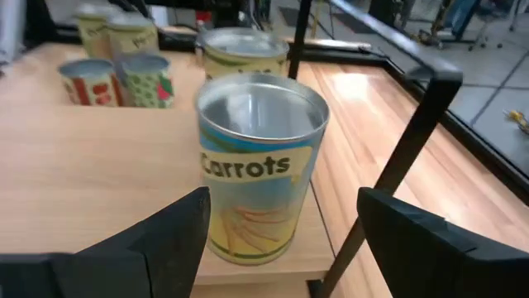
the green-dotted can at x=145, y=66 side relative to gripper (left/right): left
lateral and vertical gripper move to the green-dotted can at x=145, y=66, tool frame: left: 16.9 cm, then up: 3.5 cm
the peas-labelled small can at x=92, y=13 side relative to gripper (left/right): left
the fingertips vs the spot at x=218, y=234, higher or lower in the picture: higher
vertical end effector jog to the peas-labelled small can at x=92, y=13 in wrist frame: up: 10.6 cm
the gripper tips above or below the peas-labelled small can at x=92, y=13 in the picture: below
